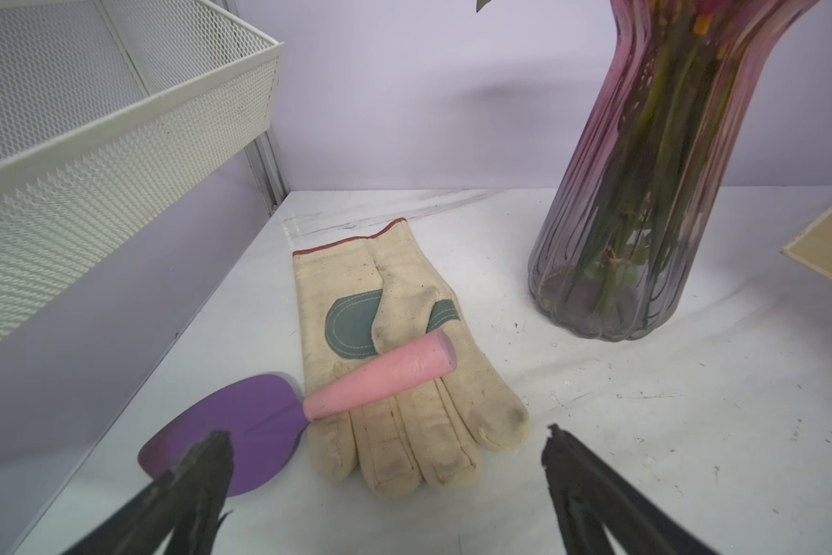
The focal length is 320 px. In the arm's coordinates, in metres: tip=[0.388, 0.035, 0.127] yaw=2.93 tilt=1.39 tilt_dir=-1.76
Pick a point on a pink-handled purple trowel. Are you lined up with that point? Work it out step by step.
Pink-handled purple trowel: at (256, 407)
Going straight down, the gripper lands: below the picture
Offset right in the picture: about -0.107 m
Offset up in the picture: about 0.076 m
Picture right, in the arm's axes = (cos(yaw), sin(yaw)) = (cos(2.93), sin(2.93)) = (-0.978, 0.210)
Picture up, in the arm's axes = (-sin(yaw), cos(yaw)) = (-0.210, -0.978)
Move = offset right * picture right + offset up * picture up = -0.107 * (-0.978, 0.210) + 0.076 * (-0.210, -0.978) = (0.089, -0.097) m
Target = tip + move = (0.388, 0.035) + (0.089, -0.097) = (0.477, -0.062) m
Distance to move = sqrt(0.089^2 + (-0.097)^2) = 0.132 m
Lined up (within 0.02 m)? 0.132 >= 0.02, so no
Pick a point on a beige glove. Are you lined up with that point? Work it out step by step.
Beige glove: at (374, 296)
Going straight down, the gripper lands: below the picture
Offset right in the picture: about -0.027 m
Offset up in the picture: about 0.168 m
Picture right, in the arm's axes = (cos(yaw), sin(yaw)) = (cos(2.93), sin(2.93)) = (-0.978, 0.210)
Picture up, in the arm's axes = (-sin(yaw), cos(yaw)) = (-0.210, -0.978)
Move = offset right * picture right + offset up * picture up = -0.027 * (-0.978, 0.210) + 0.168 * (-0.210, -0.978) = (-0.009, -0.170) m
Target = tip + move = (0.388, 0.035) + (-0.009, -0.170) = (0.379, -0.135) m
Distance to move = sqrt((-0.009)^2 + (-0.170)^2) = 0.170 m
Lined up (within 0.02 m)? 0.170 >= 0.02, so no
